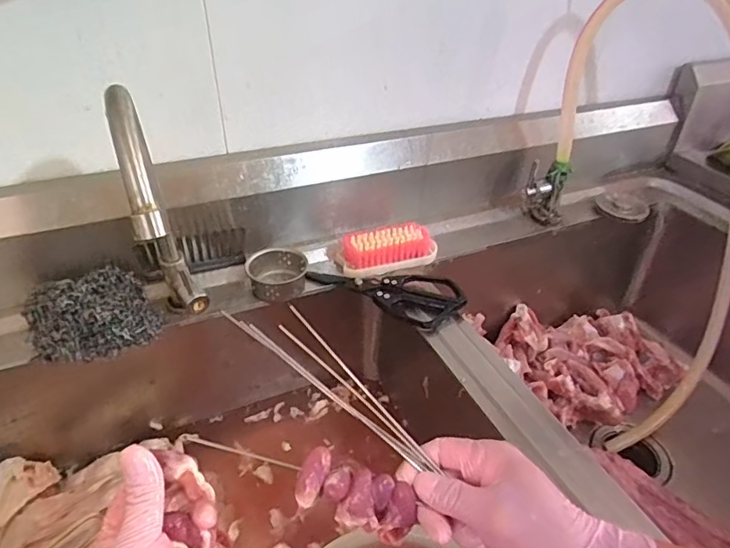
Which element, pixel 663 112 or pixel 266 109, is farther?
pixel 663 112

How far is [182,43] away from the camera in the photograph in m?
0.56

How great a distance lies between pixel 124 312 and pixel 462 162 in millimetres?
498

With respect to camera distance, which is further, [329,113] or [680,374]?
[680,374]

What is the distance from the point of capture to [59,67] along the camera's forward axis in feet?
1.75

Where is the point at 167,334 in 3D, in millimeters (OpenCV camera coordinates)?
(-261, 81, 691)

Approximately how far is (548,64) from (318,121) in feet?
1.16

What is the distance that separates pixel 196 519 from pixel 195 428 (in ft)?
1.23

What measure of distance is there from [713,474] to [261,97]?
90.7cm

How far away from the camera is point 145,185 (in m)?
0.36

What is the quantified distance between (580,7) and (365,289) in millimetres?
519

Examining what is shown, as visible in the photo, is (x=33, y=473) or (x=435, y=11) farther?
(x=435, y=11)

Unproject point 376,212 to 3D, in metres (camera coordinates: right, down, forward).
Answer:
(0.018, -0.092, 0.766)

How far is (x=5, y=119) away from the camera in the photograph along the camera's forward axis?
536mm

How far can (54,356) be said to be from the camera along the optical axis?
53.7 cm

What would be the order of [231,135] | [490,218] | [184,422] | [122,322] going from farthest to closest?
[490,218] → [184,422] → [231,135] → [122,322]

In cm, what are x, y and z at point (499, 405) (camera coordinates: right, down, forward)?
(13.6, 13.3, 51.3)

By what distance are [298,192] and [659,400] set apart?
0.71 meters

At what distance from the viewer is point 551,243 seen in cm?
90.3

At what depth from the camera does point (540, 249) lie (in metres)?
0.92

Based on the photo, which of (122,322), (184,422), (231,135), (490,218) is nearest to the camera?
(122,322)

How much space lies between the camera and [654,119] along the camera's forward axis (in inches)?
35.43

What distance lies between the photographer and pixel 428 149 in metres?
0.73
